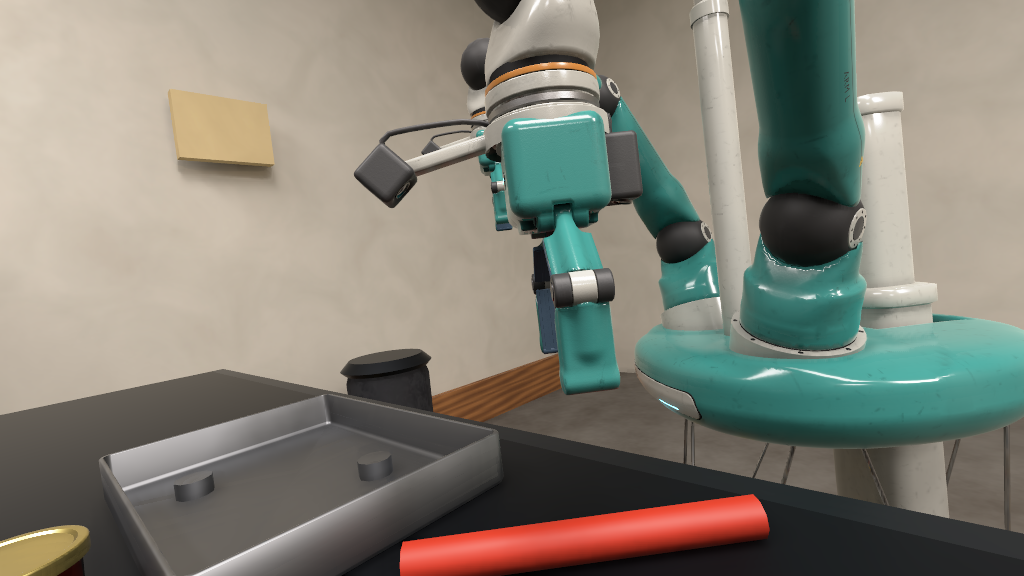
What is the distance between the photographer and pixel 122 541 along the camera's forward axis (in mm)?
384

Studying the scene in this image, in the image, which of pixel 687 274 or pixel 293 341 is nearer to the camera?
pixel 687 274

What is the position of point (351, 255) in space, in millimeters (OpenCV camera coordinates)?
(-945, -191, 2761)

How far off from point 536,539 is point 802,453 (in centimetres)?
248.0

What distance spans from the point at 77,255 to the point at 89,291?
151 mm

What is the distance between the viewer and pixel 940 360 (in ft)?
1.75

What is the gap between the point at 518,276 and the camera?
379.4 centimetres

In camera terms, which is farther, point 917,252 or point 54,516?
point 917,252

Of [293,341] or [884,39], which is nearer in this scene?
[293,341]

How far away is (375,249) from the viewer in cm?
287.7

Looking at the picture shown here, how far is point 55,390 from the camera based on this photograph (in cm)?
183.3

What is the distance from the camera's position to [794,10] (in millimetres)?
405

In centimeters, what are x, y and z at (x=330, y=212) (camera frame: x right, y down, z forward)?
(-103.8, -43.2, 268.3)

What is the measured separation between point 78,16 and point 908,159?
4.22 meters

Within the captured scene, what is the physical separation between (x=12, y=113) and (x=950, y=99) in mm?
4436

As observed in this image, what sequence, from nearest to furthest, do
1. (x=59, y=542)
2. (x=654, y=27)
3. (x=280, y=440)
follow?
1. (x=59, y=542)
2. (x=280, y=440)
3. (x=654, y=27)

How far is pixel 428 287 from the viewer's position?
3.15 metres

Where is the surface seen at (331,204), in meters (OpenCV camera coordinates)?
(-1.035, -0.479, 2.690)

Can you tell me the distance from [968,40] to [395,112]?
3265 millimetres

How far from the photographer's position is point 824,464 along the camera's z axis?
6.923 ft

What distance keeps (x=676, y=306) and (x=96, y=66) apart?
2529 millimetres

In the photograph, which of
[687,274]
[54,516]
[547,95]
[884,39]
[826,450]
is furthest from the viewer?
[884,39]

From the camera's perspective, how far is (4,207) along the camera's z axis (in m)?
1.76
